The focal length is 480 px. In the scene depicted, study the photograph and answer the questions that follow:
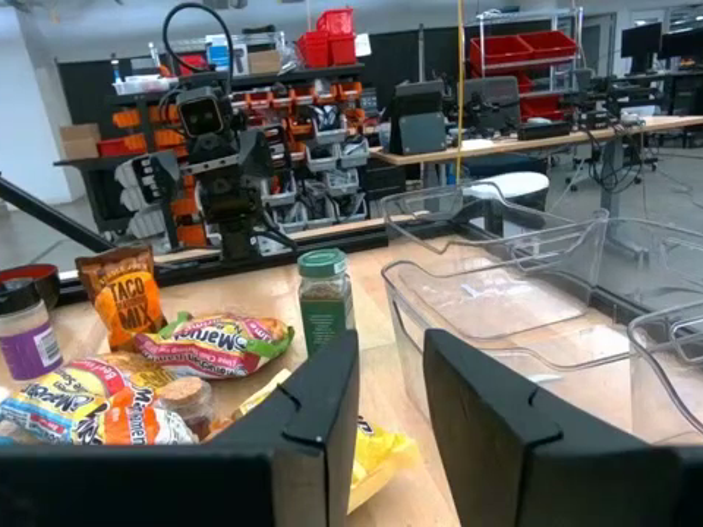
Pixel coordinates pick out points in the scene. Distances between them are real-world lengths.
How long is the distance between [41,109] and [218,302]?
4395 millimetres

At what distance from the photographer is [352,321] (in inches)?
17.79

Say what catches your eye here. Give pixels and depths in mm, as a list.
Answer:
- green-lidded jar (322, 297): 423 mm

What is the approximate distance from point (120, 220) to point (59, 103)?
146.8 centimetres

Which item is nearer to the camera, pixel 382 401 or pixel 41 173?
pixel 382 401

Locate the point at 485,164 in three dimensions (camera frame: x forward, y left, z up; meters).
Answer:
(2.648, -0.744, 0.552)

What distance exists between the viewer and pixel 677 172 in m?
4.354

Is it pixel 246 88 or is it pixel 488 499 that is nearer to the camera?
pixel 488 499

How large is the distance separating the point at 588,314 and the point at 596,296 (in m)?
0.025

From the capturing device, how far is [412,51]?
15.824 feet

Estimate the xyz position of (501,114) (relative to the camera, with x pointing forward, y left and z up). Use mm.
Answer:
(2827, -891, 886)

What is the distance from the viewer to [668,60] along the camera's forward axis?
5.129m

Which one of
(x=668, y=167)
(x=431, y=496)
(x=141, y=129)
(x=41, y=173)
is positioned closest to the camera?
(x=431, y=496)

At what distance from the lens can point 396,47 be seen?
15.650 ft

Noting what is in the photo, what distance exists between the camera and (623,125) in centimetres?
250.9

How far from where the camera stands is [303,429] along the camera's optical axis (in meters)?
0.061

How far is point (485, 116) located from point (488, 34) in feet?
9.104

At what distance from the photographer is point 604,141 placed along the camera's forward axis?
2698 mm
